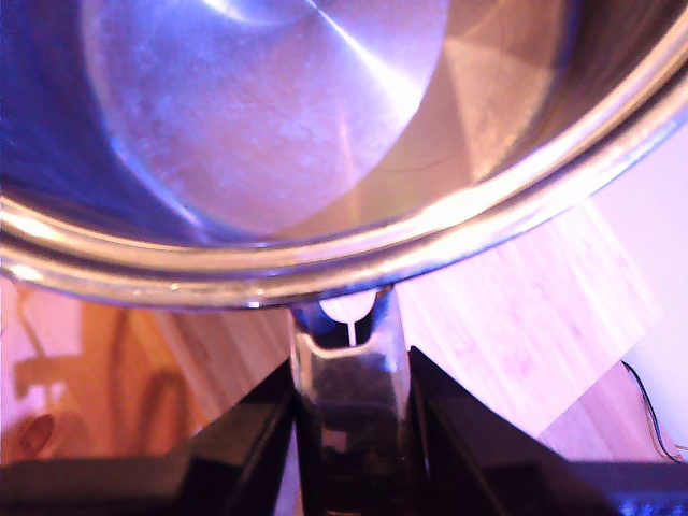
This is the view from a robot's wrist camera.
Q: How far back from the lens is the surface at (501, 337)?
A: ~268 millimeters
Q: What's the depth to the plank at (538, 321)?
A: ~279 millimeters
Q: distance from camera to the surface at (214, 487)?
A: ~63 millimeters
Q: Is the separation between the surface at (421, 400) and the camera under 190 millimeters?
A: yep
